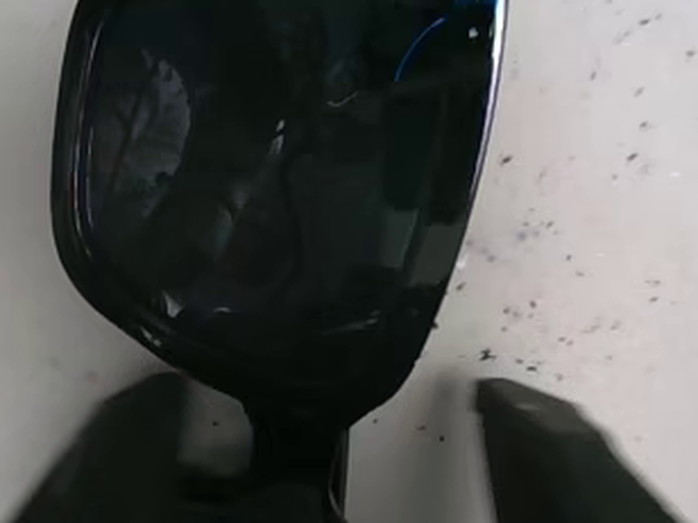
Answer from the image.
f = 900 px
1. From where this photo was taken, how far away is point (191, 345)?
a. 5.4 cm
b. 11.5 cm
b.
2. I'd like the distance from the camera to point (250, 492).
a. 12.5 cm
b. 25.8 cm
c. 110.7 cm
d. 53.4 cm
a.
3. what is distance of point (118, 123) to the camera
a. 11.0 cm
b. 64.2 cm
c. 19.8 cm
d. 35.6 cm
a.
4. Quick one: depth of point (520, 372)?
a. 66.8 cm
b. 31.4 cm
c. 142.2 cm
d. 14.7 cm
d.
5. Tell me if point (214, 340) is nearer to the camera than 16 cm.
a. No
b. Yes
b.
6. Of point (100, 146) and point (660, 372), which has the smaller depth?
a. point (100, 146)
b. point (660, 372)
a.
